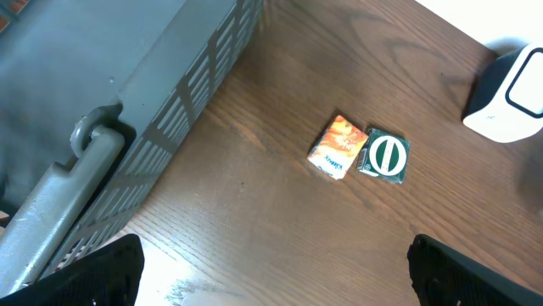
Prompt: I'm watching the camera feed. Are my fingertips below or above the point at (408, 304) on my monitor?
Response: above

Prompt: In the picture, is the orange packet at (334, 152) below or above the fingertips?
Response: above

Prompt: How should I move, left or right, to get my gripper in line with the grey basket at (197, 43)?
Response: left

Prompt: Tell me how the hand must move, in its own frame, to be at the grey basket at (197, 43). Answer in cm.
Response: 5.0 to the left, 5.7 up and 12.4 forward

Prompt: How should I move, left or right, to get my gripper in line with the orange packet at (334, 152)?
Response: right

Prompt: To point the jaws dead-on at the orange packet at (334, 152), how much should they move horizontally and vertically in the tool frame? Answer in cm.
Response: 8.2 to the right and 8.9 down

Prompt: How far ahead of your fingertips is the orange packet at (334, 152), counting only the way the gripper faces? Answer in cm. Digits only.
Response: 26.2

